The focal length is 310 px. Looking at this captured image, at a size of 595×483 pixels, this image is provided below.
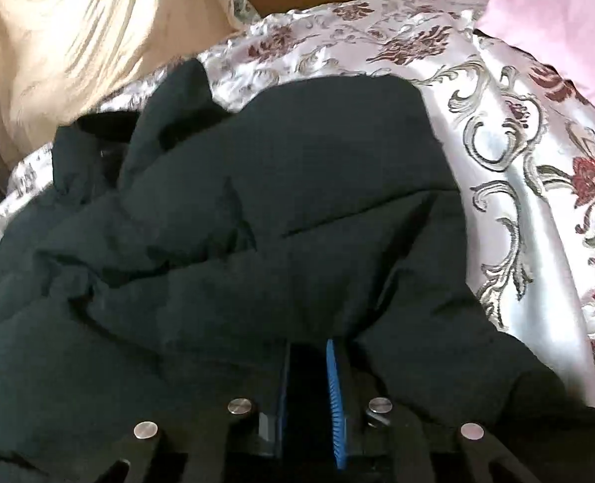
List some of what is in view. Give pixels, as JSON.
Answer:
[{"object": "pink sheet", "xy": [590, 8]}]

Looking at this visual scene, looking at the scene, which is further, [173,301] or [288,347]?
[173,301]

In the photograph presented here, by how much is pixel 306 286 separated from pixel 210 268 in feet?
0.147

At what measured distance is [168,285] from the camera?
13.0 centimetres

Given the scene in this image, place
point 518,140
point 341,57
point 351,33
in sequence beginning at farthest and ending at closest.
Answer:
point 351,33, point 341,57, point 518,140

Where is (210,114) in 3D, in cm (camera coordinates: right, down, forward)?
(-7.6, -11.2, 24.5)

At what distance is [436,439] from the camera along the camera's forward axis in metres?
0.058

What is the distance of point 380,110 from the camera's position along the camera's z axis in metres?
0.166

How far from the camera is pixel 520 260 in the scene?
0.119 meters

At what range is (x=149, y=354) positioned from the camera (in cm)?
11.2

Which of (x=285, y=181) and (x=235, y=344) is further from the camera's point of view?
(x=285, y=181)

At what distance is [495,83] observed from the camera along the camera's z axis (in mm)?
196

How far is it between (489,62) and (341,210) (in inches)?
10.83

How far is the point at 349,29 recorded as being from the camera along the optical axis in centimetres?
53.2

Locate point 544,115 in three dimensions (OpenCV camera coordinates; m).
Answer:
(0.175, -0.097, 0.153)

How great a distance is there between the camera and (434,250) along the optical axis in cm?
11.0

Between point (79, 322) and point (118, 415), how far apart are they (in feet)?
0.173

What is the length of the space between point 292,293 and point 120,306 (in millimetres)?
85
